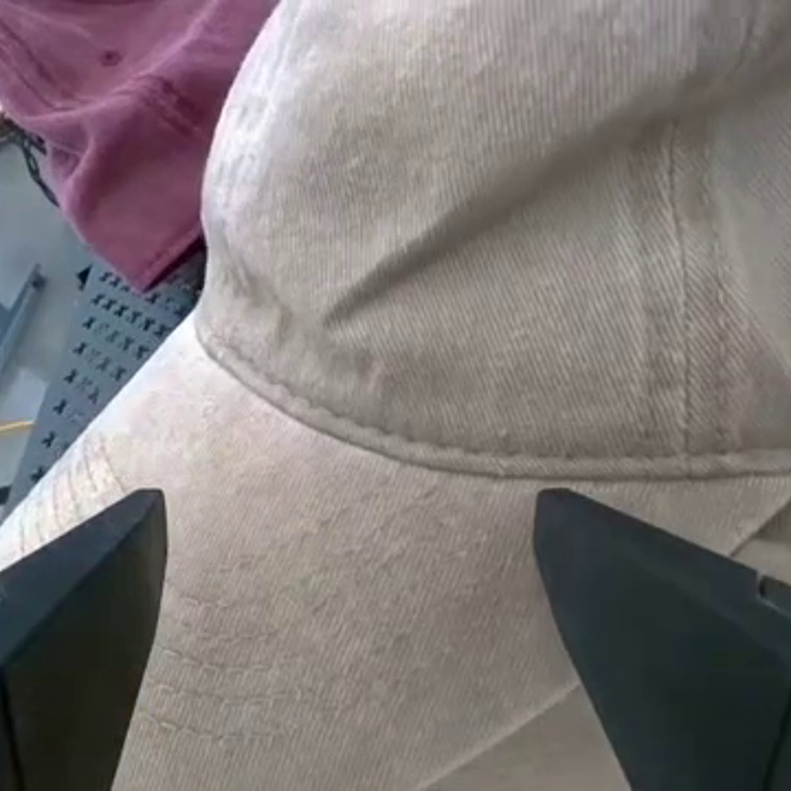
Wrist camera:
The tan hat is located 62 mm from the end effector's fingertips.
